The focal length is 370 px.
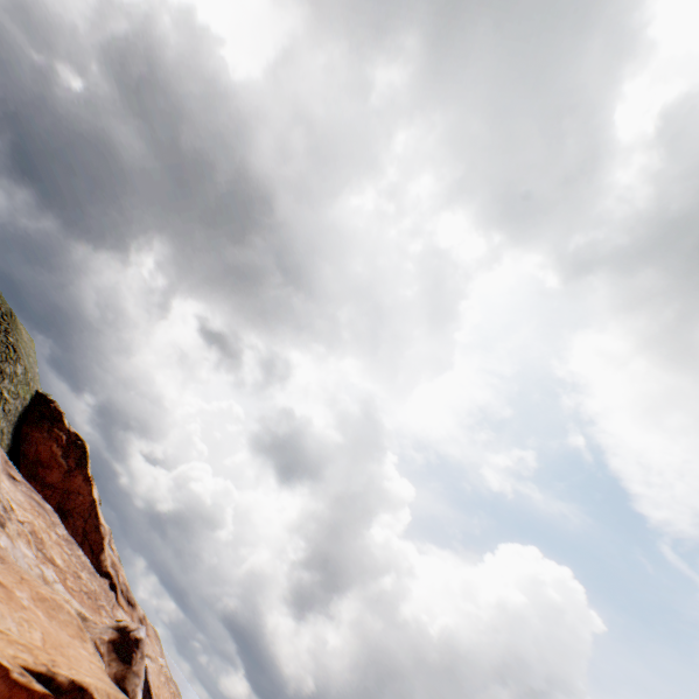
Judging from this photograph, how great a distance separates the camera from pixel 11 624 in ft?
32.7

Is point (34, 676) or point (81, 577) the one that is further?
point (81, 577)

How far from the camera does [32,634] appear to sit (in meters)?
10.4

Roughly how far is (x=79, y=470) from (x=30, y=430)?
775cm

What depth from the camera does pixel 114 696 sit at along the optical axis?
10.6 metres

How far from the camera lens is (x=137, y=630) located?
24.5 meters

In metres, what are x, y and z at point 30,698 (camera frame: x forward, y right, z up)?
(8.38, -7.26, -7.98)

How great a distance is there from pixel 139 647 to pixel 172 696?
42.8ft

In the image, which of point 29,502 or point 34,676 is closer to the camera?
point 34,676

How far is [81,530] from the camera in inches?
1812

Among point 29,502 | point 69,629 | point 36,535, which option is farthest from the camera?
point 29,502

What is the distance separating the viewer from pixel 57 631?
38.3 ft

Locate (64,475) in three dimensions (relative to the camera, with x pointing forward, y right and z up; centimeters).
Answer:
(4624, -3555, -1586)

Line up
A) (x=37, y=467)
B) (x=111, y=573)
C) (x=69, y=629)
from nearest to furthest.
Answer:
(x=69, y=629) → (x=37, y=467) → (x=111, y=573)

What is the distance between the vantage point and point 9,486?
30603 millimetres

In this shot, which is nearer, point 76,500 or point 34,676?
point 34,676

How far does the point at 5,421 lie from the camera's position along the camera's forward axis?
41948 mm

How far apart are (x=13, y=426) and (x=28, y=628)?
45308 millimetres

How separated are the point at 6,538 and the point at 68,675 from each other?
10364 mm

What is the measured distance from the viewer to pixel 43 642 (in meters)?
10.5

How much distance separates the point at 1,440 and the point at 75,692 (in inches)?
1731

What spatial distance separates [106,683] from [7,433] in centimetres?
4422

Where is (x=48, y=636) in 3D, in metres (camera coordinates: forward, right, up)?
(10.96, -8.96, -8.57)
